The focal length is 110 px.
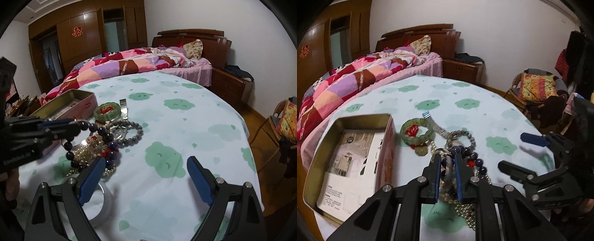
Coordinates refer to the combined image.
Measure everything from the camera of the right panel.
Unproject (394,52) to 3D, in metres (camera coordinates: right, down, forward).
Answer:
(-0.687, -1.004, 1.153)

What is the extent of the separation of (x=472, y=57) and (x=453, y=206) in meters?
1.77

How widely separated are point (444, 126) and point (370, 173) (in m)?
0.17

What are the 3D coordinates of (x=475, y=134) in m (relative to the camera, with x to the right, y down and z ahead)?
(0.057, 0.013, 0.223)

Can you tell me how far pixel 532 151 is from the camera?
18.7 centimetres

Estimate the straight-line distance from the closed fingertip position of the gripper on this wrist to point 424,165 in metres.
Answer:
0.06

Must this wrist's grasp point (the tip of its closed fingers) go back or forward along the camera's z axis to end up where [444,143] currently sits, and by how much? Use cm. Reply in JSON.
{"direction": "forward", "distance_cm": 7.3}

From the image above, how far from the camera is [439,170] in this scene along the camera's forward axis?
0.09 metres

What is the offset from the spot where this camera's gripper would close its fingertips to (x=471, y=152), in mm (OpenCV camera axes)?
(41, 6, 54)

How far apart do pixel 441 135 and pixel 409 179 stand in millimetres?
101

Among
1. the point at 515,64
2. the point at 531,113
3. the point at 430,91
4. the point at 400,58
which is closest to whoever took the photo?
the point at 430,91

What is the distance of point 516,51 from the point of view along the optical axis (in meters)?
1.16

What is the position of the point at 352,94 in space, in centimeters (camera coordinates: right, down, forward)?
(-68.0, -24.0, 59.0)

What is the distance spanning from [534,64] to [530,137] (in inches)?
71.08

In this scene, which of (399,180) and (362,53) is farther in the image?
(362,53)

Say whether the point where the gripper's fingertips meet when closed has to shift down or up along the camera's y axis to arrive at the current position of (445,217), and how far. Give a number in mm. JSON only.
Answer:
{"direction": "down", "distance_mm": 78}

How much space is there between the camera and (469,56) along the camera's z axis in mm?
1435

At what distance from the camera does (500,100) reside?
12.63 inches

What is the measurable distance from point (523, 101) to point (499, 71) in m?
0.96

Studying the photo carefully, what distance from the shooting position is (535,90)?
758mm

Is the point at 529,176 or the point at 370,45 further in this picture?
the point at 370,45

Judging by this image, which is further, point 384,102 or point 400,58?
point 400,58

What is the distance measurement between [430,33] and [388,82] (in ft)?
4.09

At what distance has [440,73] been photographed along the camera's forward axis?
1491 mm

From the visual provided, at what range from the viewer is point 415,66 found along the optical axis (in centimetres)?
112.8

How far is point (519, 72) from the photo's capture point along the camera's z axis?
52.75 inches

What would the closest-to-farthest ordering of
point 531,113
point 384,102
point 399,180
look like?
point 399,180 < point 384,102 < point 531,113
